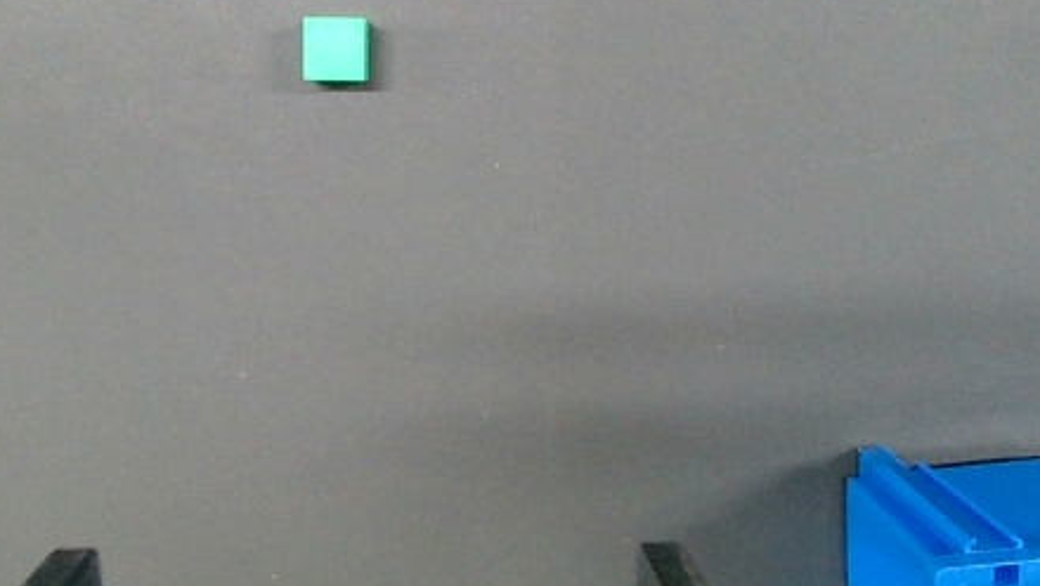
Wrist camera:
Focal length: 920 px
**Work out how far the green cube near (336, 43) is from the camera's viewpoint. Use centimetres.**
That's 52.0 centimetres.

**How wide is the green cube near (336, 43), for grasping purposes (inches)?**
About 1.4 inches.

